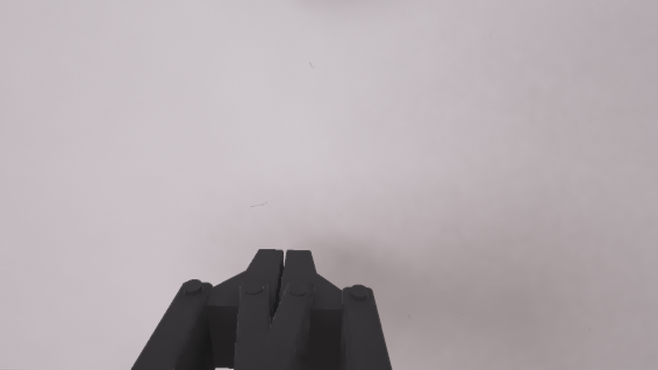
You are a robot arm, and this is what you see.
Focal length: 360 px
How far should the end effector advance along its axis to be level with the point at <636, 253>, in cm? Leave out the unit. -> 3.1
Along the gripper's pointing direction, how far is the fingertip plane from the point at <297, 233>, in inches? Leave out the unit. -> 1.1
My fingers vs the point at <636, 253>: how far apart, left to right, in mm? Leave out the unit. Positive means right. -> 137
